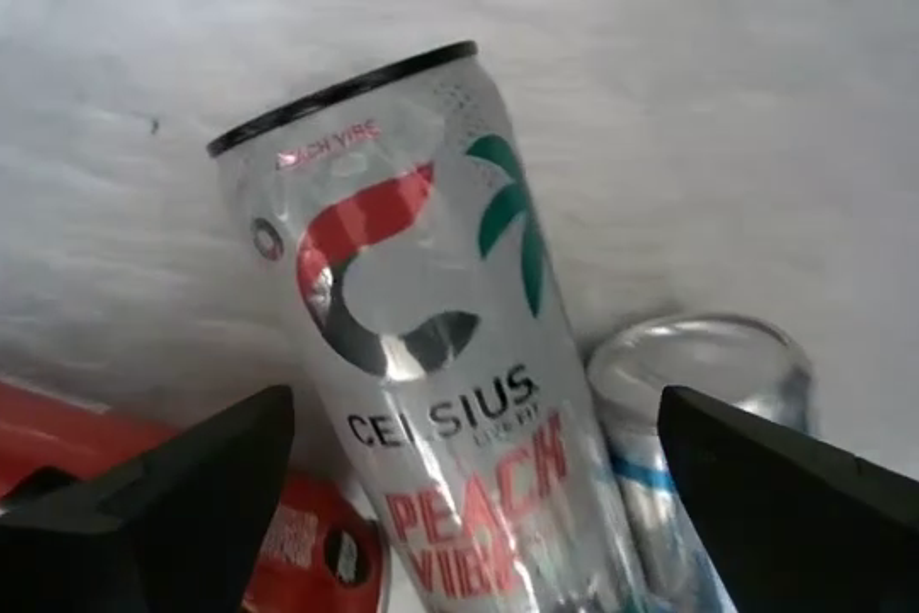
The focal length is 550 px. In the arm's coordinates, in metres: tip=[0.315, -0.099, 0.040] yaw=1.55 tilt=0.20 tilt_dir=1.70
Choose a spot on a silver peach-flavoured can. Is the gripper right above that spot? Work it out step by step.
Silver peach-flavoured can: at (426, 343)
Where the gripper would land: (472, 407)
Error right in the image: about -0.011 m
Error up in the image: about 0.020 m
Image right, in the arm's axes = (cos(yaw), sin(yaw)) = (cos(1.55), sin(1.55)) = (0.021, 1.000)
Image up, in the arm's axes = (-sin(yaw), cos(yaw)) = (-1.000, 0.021)
Move = error right * image right + error up * image up = -0.011 * (0.021, 1.000) + 0.020 * (-1.000, 0.021) = (-0.020, -0.011) m
Goal = tip + move = (0.315, -0.099) + (-0.020, -0.011) = (0.295, -0.110) m
Distance to move = sqrt((-0.020)^2 + (-0.011)^2) = 0.023 m
Lined up (within 0.02 m)? 0.023 >= 0.02, so no
